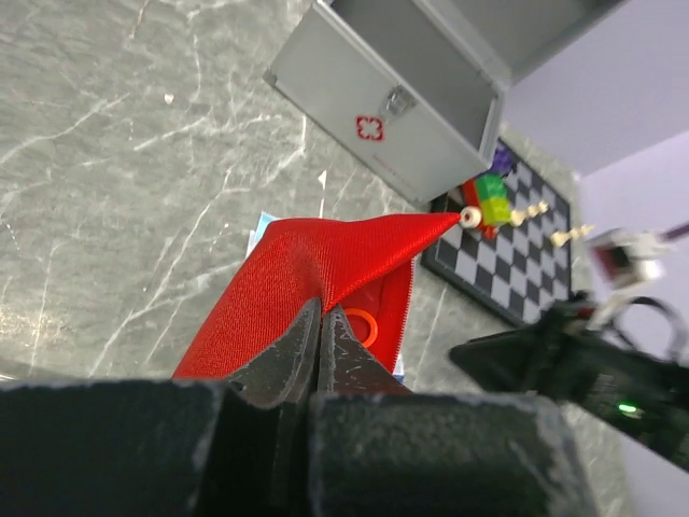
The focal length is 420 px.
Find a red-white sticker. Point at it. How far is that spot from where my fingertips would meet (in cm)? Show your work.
Where the fingertips would meet: pixel (326, 311), depth ≈ 14.9 cm
Red-white sticker: pixel (369, 126), depth ≈ 47.9 cm
Forward = object depth - fingertip depth = 47.9 - 14.9 = 33.0 cm
Right of the fingertips ≈ 3.6 cm
Down from the fingertips ≈ -17.1 cm
Distance = sqrt(forward^2 + right^2 + down^2) = sqrt(33.0^2 + 3.6^2 + (-17.1)^2) = 37.3 cm
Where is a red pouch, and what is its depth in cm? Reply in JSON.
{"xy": [355, 264], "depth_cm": 16.1}
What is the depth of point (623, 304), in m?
0.295
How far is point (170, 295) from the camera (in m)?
0.350
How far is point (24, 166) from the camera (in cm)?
31.6
